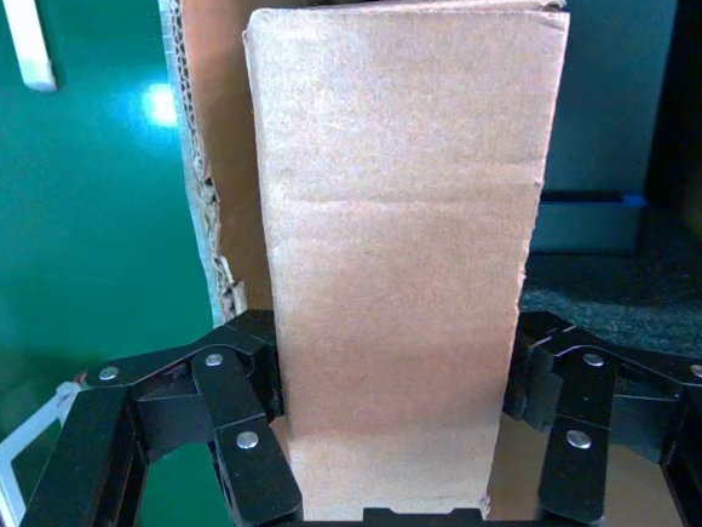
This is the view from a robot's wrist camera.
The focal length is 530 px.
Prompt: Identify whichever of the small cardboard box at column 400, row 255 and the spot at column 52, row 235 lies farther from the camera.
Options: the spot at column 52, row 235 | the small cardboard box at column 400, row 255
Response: the spot at column 52, row 235

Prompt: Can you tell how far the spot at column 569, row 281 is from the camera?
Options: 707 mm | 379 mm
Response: 379 mm

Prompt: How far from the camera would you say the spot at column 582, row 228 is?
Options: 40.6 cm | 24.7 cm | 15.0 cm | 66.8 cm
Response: 40.6 cm

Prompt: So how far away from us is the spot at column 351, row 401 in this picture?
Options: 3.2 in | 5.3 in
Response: 5.3 in

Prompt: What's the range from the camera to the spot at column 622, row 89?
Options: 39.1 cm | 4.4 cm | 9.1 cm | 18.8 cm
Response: 39.1 cm

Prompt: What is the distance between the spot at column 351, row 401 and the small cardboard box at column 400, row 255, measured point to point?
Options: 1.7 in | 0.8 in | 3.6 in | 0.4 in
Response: 1.7 in

